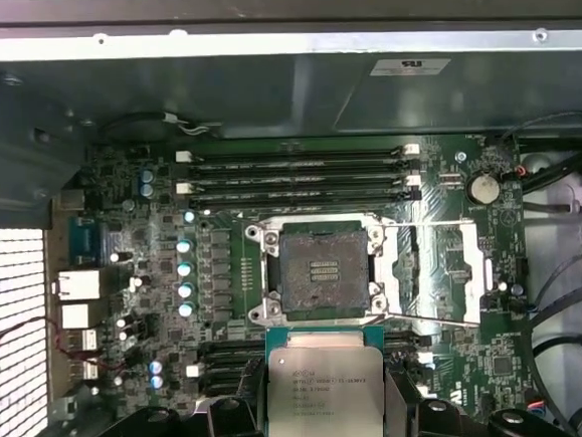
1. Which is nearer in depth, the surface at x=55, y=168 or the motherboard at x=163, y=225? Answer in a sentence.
The surface at x=55, y=168 is nearer.
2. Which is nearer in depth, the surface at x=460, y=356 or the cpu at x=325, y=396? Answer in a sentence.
The cpu at x=325, y=396 is nearer.
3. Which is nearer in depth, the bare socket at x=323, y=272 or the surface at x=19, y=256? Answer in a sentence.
The surface at x=19, y=256 is nearer.
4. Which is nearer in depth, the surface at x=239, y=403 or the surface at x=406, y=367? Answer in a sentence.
The surface at x=239, y=403 is nearer.
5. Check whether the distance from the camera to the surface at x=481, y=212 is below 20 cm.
No.
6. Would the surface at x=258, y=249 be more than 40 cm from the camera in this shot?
No.
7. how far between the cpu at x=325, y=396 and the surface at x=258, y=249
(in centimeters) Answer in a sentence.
That's roughly 13.6 cm.
